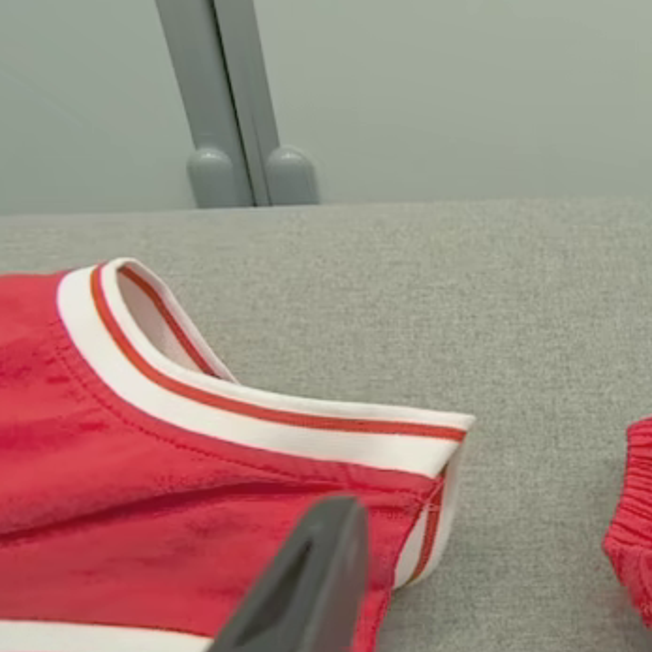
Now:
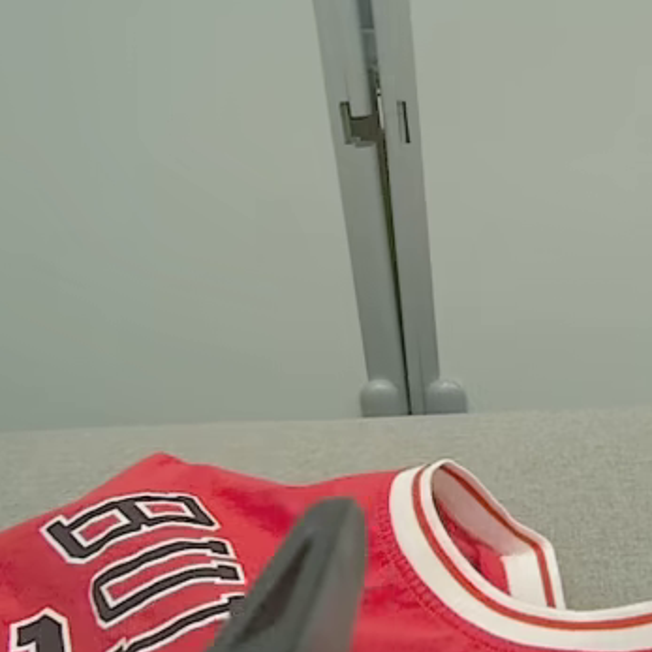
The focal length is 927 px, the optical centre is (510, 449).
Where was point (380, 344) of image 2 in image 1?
[203, 102]
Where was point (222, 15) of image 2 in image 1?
out of view
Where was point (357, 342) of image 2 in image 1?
[175, 97]
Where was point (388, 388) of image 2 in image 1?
[219, 158]
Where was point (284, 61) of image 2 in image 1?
out of view
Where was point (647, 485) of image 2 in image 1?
[439, 318]
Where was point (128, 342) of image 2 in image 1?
out of view
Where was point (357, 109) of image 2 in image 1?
out of view
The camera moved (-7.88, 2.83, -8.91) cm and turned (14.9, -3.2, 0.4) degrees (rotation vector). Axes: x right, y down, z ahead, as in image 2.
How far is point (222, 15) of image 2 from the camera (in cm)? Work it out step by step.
In image 1: out of view, so can't triangulate
Depth by eye ≈ 76.7 cm
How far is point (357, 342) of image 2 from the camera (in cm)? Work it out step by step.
In image 1: (175, 97)
Lens distortion: small
Corrected for the turn = (175, 97) rotated by (-14.9, 3.2, -0.4) degrees = (249, 359)
Shift in x = 249 − 357 = -108 px
Pixels from centre = 249 − 510 = -261 px
Depth = (focal length × move right − pixels from centre × move ahead) / shift = (927 × (-7.88) − (-261) × (-8.91)) / (-108) = (-7304.76 − 2325.51) / (-108) = -9630.27 / (-108) = 89.2 cm
